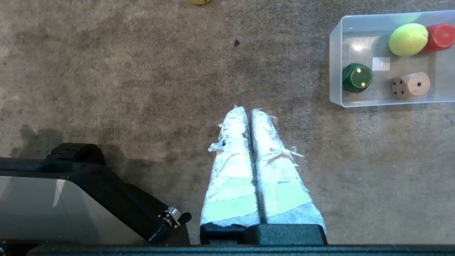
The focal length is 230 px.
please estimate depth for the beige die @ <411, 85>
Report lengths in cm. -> 48.0
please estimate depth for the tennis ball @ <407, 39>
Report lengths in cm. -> 46.9
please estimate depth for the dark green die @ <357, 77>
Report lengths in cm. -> 47.6
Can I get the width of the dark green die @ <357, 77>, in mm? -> 61
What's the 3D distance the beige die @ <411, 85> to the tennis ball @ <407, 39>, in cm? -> 9.4
